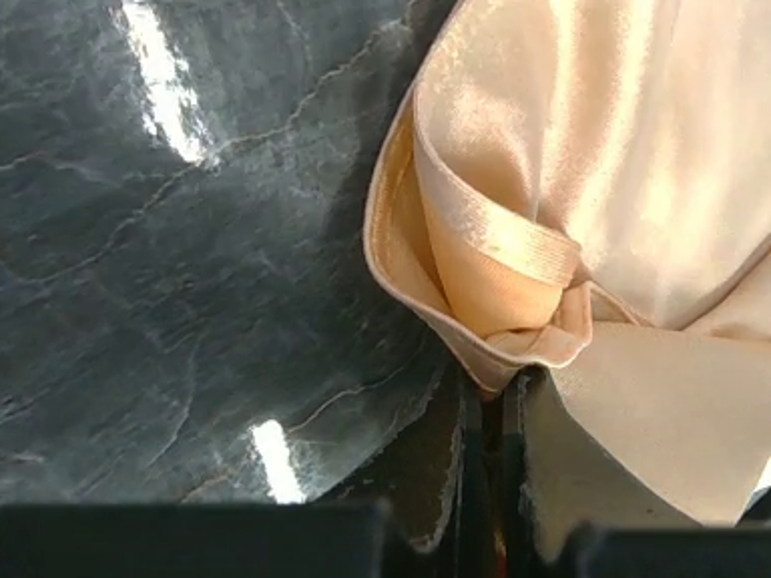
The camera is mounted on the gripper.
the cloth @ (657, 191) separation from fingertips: 2.2 in
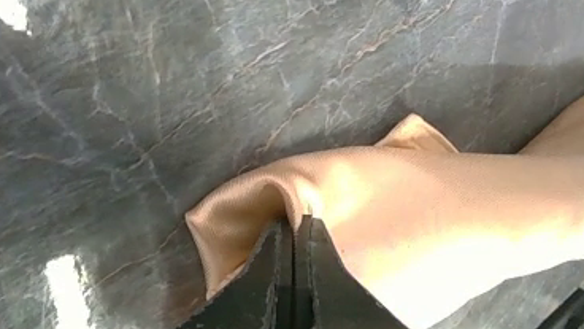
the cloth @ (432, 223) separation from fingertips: 1.7 in
